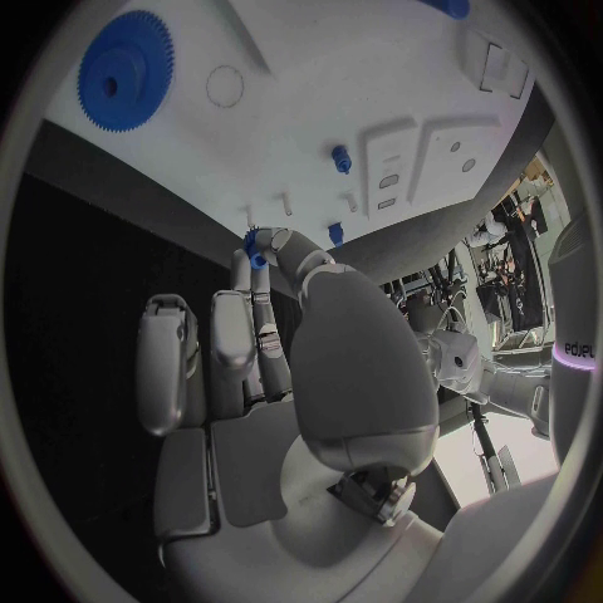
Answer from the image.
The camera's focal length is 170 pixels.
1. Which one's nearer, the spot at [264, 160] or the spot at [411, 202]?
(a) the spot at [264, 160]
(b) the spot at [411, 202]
(a) the spot at [264, 160]
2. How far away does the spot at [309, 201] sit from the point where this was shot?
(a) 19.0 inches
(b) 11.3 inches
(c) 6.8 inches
(c) 6.8 inches
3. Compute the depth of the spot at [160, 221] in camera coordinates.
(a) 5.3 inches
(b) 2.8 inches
(a) 5.3 inches
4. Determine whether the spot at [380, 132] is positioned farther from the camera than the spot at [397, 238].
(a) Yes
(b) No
(b) No
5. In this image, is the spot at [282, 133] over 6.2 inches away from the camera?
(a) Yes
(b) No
(b) No
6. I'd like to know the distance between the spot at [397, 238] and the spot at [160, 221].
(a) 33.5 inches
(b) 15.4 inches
(b) 15.4 inches
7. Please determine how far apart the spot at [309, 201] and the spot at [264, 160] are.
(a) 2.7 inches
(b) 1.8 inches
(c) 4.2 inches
(a) 2.7 inches
